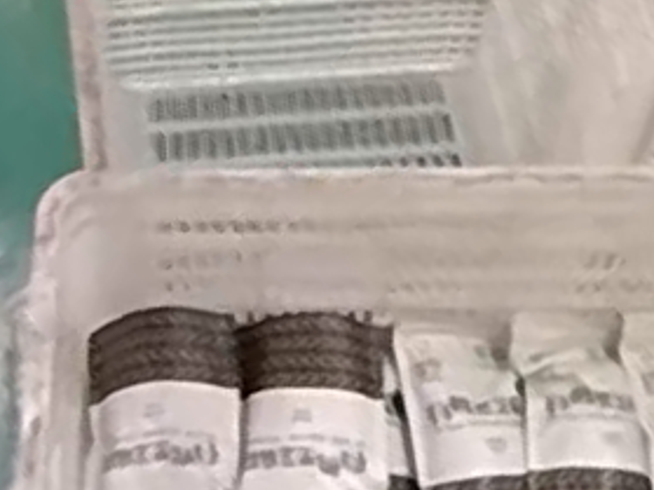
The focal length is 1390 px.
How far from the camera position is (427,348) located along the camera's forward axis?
1.16m

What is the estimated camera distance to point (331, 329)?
114.8 centimetres

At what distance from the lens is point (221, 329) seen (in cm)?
113.4

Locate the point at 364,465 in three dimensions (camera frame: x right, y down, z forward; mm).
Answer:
(28, 168, 1093)

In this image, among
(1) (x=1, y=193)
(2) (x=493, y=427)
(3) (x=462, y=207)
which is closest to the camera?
(3) (x=462, y=207)

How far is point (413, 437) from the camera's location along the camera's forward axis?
114.0cm

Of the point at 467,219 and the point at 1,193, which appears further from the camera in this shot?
the point at 1,193

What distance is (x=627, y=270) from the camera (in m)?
1.12

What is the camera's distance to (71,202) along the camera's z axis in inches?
38.81

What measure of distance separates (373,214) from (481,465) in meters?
0.23

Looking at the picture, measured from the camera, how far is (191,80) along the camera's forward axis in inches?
58.36

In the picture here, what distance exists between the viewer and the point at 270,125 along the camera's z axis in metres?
1.46

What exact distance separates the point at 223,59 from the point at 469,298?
45.5 cm

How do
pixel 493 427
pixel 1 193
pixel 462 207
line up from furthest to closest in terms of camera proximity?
1. pixel 1 193
2. pixel 493 427
3. pixel 462 207

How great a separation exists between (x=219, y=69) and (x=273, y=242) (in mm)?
450

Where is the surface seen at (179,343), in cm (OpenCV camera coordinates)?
(-11.9, 7.9, 112.8)

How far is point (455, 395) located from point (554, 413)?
3.18 inches

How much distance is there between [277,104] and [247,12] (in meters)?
0.12

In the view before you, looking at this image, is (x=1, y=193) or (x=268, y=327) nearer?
(x=268, y=327)

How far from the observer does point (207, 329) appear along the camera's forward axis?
1.13 meters

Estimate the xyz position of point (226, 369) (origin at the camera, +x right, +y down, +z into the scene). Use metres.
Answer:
(-0.081, 0.099, 1.125)

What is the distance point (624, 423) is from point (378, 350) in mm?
204
